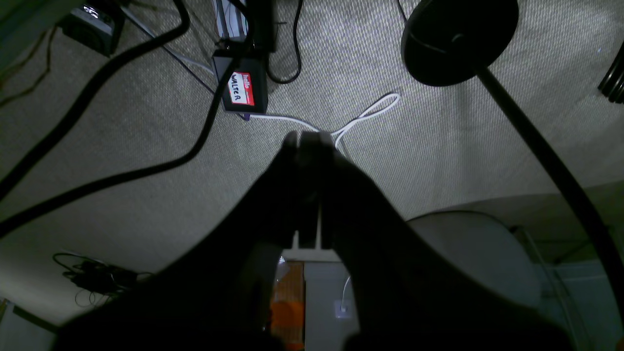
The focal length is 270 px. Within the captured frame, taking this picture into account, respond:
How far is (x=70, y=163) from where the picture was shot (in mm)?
893

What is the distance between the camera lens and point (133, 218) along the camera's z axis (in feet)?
3.862

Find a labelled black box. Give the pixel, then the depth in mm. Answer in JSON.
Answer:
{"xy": [242, 89], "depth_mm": 588}

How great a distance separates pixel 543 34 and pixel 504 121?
9.70 inches

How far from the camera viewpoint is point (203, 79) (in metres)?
0.652

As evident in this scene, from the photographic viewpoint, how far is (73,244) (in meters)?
1.394

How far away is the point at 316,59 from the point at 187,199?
2.507 feet

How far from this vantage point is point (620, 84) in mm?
646

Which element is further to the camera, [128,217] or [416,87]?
[128,217]

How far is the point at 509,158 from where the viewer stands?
34.61 inches

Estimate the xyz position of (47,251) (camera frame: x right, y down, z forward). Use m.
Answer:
(-1.471, 0.418, 1.458)

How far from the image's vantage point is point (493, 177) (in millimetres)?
960

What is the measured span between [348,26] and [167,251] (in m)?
1.449

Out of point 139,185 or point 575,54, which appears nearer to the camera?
point 575,54

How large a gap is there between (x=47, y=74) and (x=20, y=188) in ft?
2.184

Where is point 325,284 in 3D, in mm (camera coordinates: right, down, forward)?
(73, 640, 1567)

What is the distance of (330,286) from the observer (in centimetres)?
156.3

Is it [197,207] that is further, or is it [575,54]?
[197,207]
